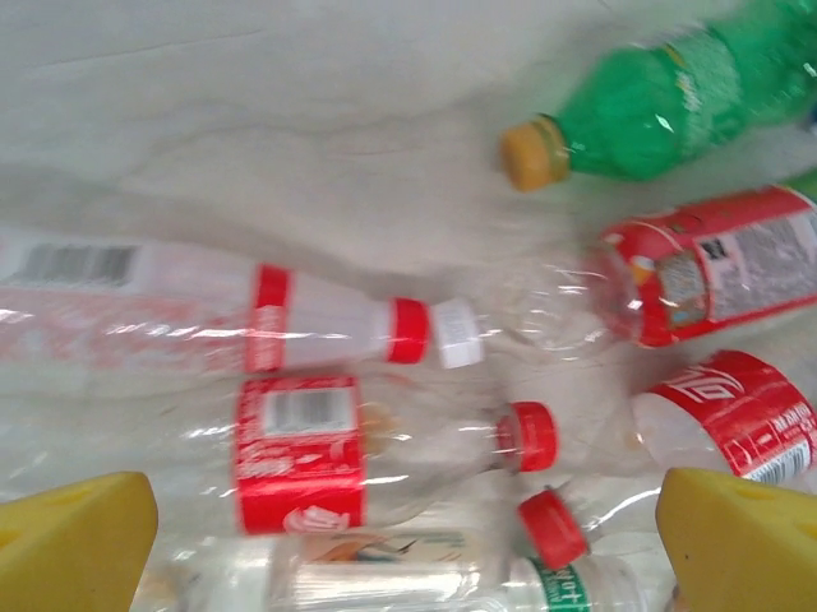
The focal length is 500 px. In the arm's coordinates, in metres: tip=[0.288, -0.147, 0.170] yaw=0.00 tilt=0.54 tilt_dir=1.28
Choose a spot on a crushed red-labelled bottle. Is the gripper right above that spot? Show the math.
Crushed red-labelled bottle: pixel (324, 453)
Spot straight below the gripper: (360, 418)
Offset right in the image ≈ -0.013 m
Offset up in the image ≈ -0.012 m
Image right, in the arm's axes = (cos(yaw), sin(yaw)) = (cos(0.00), sin(0.00)) = (1.000, 0.000)
Image up, in the arm's axes = (-sin(yaw), cos(yaw)) = (0.000, 1.000)
Move = offset right * image right + offset up * image up = -0.013 * (1.000, 0.000) + (-0.012) * (0.000, 1.000) = (-0.013, -0.012) m
New position = tip + move = (0.288, -0.147) + (-0.013, -0.012) = (0.275, -0.159) m
Length of the move = sqrt((-0.013)^2 + (-0.012)^2) = 0.018 m
Lined up (within 0.02 m)? 0.018 < 0.02, so yes
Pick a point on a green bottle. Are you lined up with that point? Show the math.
Green bottle: pixel (654, 107)
Spot straight below the gripper: (360, 418)
Offset right in the image ≈ 0.122 m
Offset up in the image ≈ 0.124 m
Image right, in the arm's axes = (cos(yaw), sin(yaw)) = (cos(0.00), sin(0.00)) = (1.000, 0.000)
Image up, in the arm's axes = (-sin(yaw), cos(yaw)) = (0.000, 1.000)
Move = offset right * image right + offset up * image up = 0.122 * (1.000, 0.000) + 0.124 * (0.000, 1.000) = (0.122, 0.124) m
New position = tip + move = (0.288, -0.147) + (0.122, 0.124) = (0.410, -0.023) m
Length of the move = sqrt(0.122^2 + 0.124^2) = 0.174 m
Lined up (within 0.02 m)? 0.174 >= 0.02, so no
